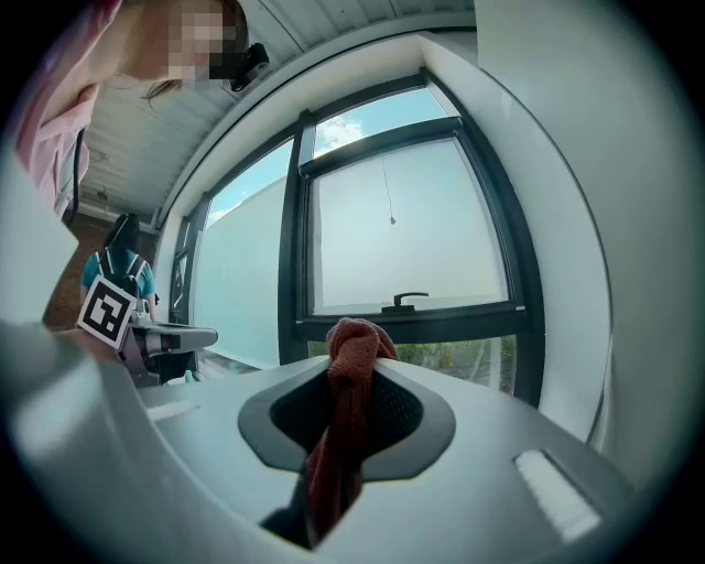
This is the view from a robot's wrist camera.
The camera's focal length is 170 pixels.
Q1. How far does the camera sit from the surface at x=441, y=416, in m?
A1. 0.044

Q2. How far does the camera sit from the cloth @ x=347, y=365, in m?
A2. 0.080

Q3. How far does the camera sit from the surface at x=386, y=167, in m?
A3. 0.735

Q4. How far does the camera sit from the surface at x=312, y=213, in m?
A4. 0.825

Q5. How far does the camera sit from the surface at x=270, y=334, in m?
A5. 0.891

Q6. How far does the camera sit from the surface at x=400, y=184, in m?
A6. 0.699

